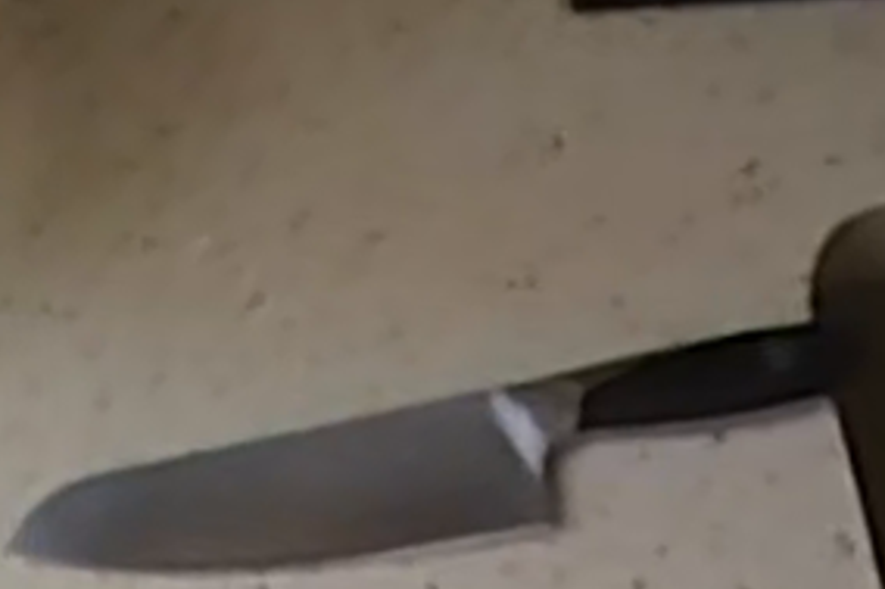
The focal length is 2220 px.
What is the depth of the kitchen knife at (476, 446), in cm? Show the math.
Edges: (9, 546), (843, 365)
Physical size parallel to the image plane ~ 28.4 cm
Size in pixels = sqrt((843 - 9)**2 + (546 - 365)**2) = 853 px
Distance from the camera = focal length * physical size / size in pixels = 2220 * 28.4 / 853 = 73.9 cm
